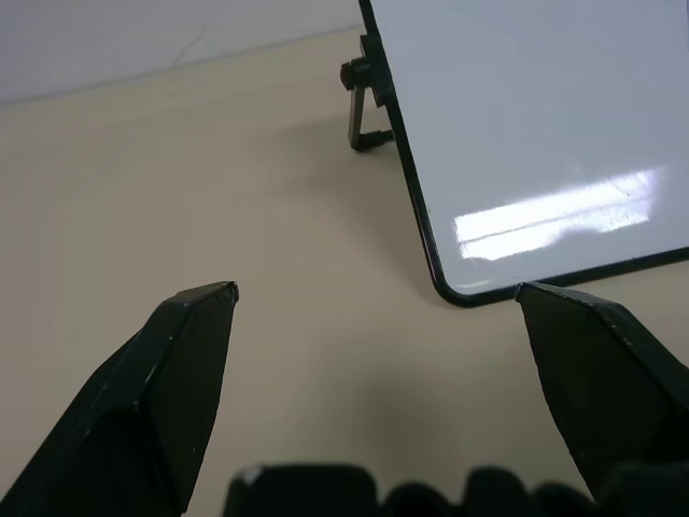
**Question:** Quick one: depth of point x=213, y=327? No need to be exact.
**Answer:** 8 centimetres

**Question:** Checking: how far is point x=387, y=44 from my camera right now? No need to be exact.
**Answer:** 19 centimetres

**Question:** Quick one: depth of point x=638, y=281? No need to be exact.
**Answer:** 17 centimetres

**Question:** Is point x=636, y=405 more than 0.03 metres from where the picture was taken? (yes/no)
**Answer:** yes

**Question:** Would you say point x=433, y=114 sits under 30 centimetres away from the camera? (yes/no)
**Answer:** yes

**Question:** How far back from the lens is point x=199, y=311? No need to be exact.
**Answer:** 8 centimetres

